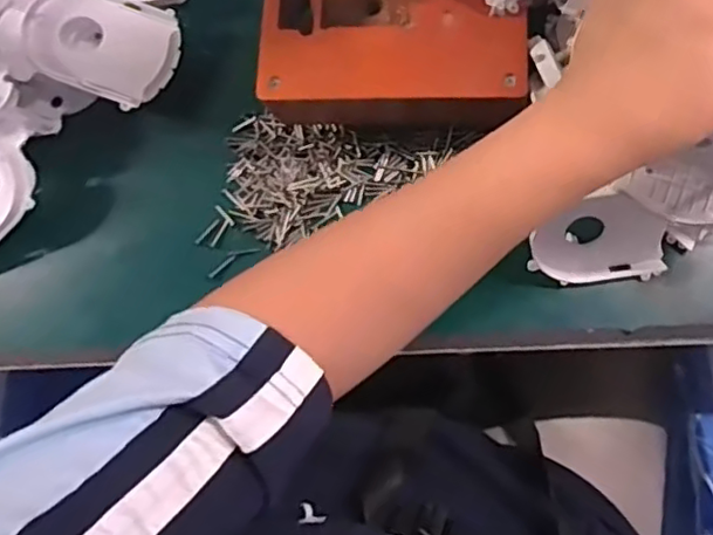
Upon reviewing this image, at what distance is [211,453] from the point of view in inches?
11.43

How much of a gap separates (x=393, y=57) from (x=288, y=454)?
216mm

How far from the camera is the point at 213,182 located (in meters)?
0.456

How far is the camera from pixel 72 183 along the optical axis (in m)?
0.480

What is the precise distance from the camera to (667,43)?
0.797ft

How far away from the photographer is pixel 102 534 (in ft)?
0.824

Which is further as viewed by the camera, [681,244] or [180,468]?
[681,244]

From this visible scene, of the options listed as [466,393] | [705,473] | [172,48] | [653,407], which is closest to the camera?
[172,48]

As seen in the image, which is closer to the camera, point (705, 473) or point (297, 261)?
point (297, 261)

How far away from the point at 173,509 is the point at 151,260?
0.220 meters

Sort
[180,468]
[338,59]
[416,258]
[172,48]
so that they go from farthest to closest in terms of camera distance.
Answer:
1. [172,48]
2. [338,59]
3. [416,258]
4. [180,468]

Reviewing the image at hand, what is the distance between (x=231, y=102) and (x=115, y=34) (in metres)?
0.080

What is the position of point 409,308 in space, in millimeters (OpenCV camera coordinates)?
(26, 18, 322)

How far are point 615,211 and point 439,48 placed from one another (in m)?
0.142

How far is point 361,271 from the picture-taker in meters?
0.312

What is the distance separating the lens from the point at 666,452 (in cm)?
57.4

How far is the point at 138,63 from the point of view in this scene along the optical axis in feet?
1.457

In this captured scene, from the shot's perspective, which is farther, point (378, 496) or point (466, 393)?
point (466, 393)

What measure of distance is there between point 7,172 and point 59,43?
0.084 metres

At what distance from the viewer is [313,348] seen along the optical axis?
1.020 ft

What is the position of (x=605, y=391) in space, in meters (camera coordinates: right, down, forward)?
(0.218, 0.107, 0.588)

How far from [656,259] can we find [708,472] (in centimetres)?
22.9

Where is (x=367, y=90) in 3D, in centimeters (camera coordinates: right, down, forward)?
(0.7, -10.2, 39.1)
